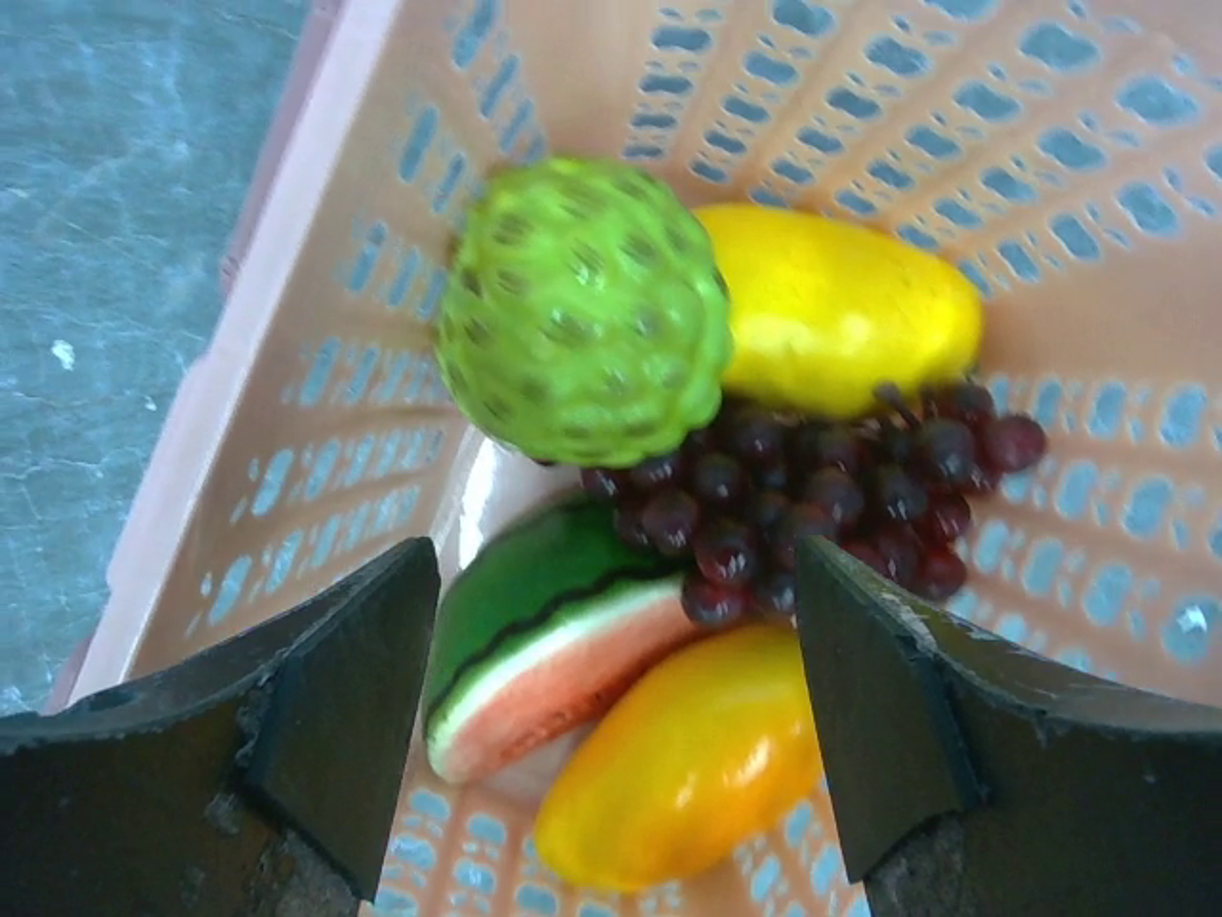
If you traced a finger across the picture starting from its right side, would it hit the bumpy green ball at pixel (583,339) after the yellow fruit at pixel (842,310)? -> yes
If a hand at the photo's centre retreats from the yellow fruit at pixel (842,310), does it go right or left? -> left
